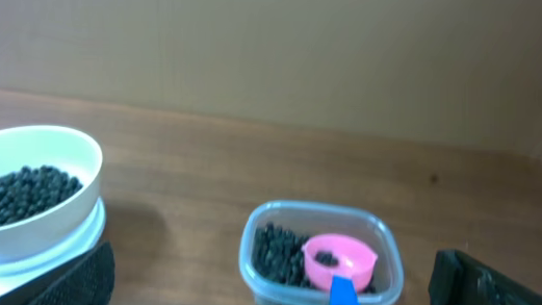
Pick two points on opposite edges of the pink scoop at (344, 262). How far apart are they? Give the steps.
Actual size ~ 7.4 cm
Opposite edges: (303, 261), (374, 263)
Apparent size = sqrt((374 - 303)**2 + (263 - 261)**2) = 71 px
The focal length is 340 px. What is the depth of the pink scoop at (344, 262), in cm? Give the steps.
Distance from the camera = focal length * actual size / apparent size = 340 * 7.4 / 71 = 35.4 cm
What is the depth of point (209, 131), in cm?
62.5
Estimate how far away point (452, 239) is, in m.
0.47
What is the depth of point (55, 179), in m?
0.40
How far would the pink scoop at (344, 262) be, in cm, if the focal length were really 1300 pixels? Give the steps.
Distance from the camera = focal length * actual size / apparent size = 1300 * 7.4 / 71 = 135.5 cm
